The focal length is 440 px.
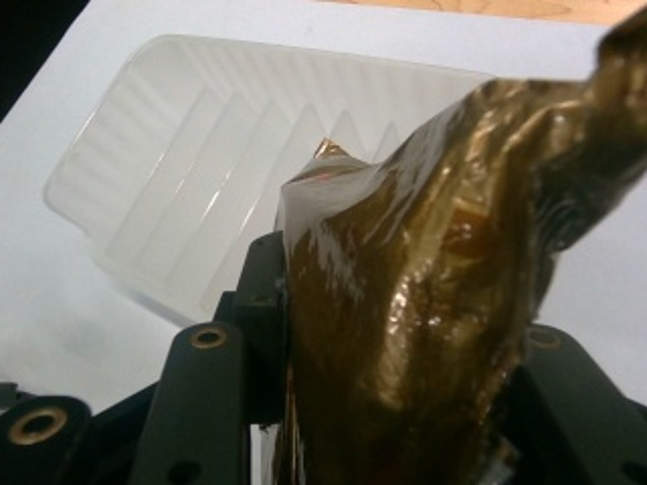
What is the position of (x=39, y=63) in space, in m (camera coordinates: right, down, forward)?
(-0.325, -0.205, 0.488)

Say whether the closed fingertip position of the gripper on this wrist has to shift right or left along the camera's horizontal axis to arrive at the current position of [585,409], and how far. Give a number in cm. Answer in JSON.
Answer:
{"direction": "right", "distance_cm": 3.1}

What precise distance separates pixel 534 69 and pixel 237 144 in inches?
7.63

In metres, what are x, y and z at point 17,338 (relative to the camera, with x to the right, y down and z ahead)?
(-0.238, 0.075, 0.331)

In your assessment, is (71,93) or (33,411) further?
(71,93)

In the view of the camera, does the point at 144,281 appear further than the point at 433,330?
Yes

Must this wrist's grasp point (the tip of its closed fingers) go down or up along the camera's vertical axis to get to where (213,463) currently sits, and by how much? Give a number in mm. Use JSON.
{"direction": "down", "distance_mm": 19}

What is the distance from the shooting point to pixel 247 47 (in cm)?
24.3

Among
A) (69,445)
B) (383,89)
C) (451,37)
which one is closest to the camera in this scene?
(69,445)

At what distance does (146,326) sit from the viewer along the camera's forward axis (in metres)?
0.30

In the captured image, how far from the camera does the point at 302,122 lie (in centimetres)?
25.9

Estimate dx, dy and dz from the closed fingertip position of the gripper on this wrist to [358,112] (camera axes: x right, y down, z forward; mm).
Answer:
(14, -77, 126)

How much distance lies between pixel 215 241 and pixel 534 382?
207 mm

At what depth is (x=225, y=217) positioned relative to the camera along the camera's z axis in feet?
0.83

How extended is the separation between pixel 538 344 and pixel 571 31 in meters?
0.28

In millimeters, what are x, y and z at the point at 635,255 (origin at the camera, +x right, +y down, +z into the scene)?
(158, 7, 227)

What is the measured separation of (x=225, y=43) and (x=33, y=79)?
0.35 m

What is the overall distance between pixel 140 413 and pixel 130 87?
0.26m

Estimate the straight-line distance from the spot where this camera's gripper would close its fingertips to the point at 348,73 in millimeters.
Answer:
141

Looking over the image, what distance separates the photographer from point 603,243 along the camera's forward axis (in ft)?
0.76

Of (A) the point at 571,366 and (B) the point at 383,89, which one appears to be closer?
(A) the point at 571,366

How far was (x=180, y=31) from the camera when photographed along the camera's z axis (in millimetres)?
415

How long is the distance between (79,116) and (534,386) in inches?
18.31

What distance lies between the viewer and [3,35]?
1.578 feet

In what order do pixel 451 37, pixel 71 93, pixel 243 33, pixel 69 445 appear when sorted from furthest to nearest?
pixel 71 93
pixel 243 33
pixel 451 37
pixel 69 445

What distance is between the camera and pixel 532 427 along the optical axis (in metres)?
0.06

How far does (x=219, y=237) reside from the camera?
25.0 cm
